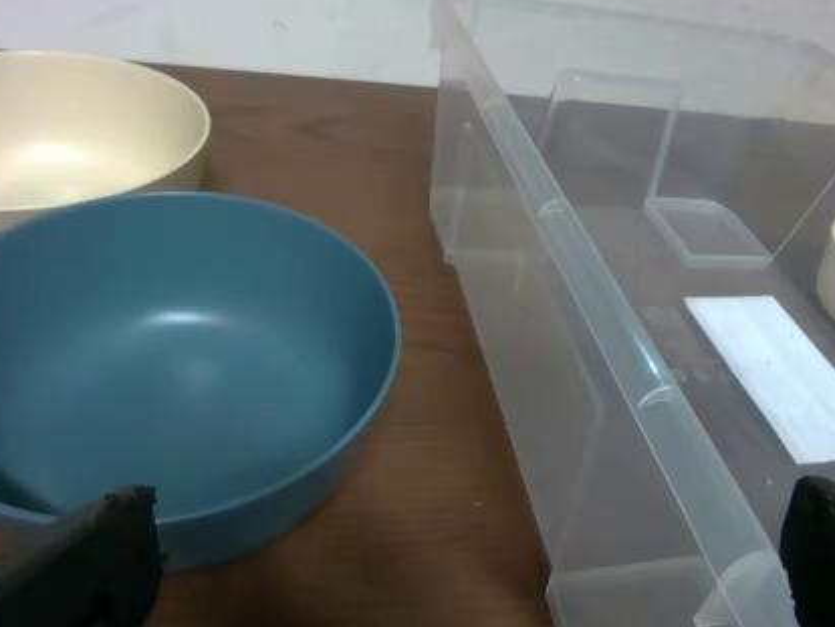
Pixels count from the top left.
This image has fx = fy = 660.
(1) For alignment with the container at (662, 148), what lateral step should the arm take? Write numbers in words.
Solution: Right fourteen centimetres.
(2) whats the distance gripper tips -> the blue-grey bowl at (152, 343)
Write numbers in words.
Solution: Twenty-five centimetres.
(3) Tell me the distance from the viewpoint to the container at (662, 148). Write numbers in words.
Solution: Forty-six centimetres.
